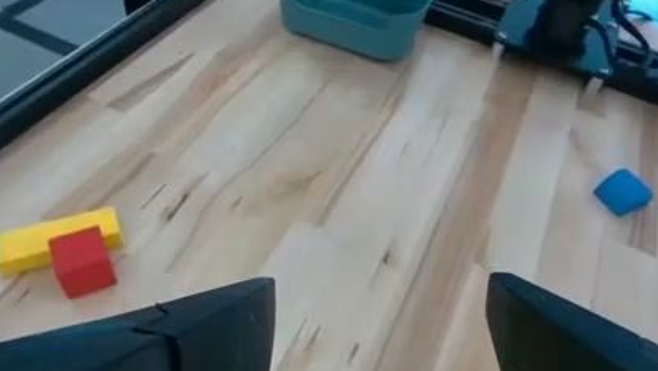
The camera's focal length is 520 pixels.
Q: To put the blue cube at (623, 194) at the image centre by sliding the object itself, should it move right or left?
A: Left
Q: If the photo were flipped vertically, which side would the blue cube at (623, 194) be on, left or right?
A: Right
Q: Would cropping away the right half of this picture keep the red cube at (83, 269) in view?
A: Yes
Q: Would turning the camera left swing it toward or away from the red cube at (83, 269)?
A: Toward
